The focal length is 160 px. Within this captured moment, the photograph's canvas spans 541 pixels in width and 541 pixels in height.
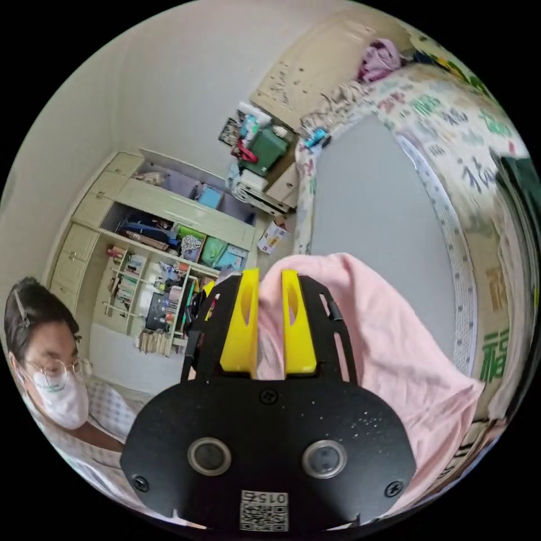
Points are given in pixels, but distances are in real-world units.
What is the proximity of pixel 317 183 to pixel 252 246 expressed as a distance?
1.51 meters

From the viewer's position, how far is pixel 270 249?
1754 millimetres

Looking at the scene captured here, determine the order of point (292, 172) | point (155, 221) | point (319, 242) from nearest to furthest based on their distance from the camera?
point (319, 242) < point (292, 172) < point (155, 221)

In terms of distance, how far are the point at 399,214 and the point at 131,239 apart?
7.576 ft

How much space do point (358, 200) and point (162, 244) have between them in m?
1.92

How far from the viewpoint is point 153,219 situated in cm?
161.5

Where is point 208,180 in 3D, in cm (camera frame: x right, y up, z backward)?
(-81.9, 125.8, -183.0)

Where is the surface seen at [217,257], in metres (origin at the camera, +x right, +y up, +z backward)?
(-0.639, 0.193, -1.913)

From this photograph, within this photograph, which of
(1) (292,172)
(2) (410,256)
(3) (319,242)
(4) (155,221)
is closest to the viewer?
(2) (410,256)

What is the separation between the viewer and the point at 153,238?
1532 mm

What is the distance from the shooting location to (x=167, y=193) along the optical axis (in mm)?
1619

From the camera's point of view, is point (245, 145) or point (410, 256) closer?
point (410, 256)

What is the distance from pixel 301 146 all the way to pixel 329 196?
2.250ft

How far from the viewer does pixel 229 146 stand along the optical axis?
138.7 cm

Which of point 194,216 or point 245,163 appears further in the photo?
point 194,216

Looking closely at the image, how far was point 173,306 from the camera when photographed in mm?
1618

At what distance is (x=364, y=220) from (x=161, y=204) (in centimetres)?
211.0

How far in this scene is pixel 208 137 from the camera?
1.27 metres

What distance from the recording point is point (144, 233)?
1492mm

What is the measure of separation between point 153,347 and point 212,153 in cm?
236.2

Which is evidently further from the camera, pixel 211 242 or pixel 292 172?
pixel 211 242

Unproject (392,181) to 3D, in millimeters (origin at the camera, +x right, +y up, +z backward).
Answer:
(349, 258, -317)

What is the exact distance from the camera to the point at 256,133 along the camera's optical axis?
980mm
